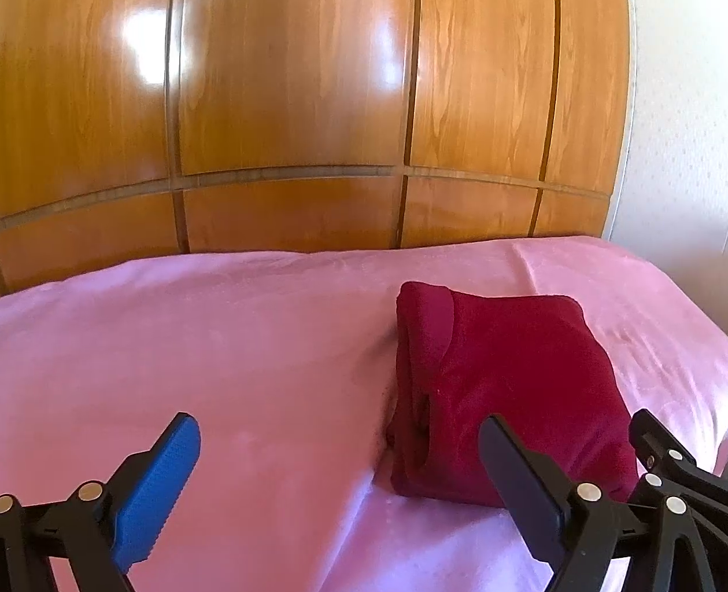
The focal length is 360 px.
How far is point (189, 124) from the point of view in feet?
1.35

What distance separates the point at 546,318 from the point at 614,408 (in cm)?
11.2

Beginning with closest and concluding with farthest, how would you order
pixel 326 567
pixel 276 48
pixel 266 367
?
pixel 326 567, pixel 266 367, pixel 276 48

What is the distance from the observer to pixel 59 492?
0.514ft

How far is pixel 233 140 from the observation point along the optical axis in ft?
1.48

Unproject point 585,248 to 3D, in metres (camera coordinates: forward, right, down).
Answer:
(0.730, 0.525, -0.122)

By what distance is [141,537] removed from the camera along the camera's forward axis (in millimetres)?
58

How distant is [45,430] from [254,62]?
19.82 inches

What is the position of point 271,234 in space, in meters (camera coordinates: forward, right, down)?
(0.543, -0.143, -0.098)

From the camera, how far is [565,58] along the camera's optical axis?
600 mm

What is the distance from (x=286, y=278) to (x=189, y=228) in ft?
0.57

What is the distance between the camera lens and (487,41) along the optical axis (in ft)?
1.70

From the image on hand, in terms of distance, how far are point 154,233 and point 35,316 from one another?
217mm

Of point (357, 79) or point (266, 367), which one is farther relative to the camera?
point (357, 79)

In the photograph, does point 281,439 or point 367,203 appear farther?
point 367,203

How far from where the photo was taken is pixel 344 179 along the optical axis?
553mm

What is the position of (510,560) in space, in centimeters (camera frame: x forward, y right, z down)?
(16.2, 9.5, 15.8)

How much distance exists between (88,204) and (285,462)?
45.4 centimetres

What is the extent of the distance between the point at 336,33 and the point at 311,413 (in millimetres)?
511

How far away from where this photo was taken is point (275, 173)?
502 mm

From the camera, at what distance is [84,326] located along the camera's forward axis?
0.33 metres

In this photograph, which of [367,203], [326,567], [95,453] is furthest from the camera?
[367,203]

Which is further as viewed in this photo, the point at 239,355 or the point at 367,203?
the point at 367,203
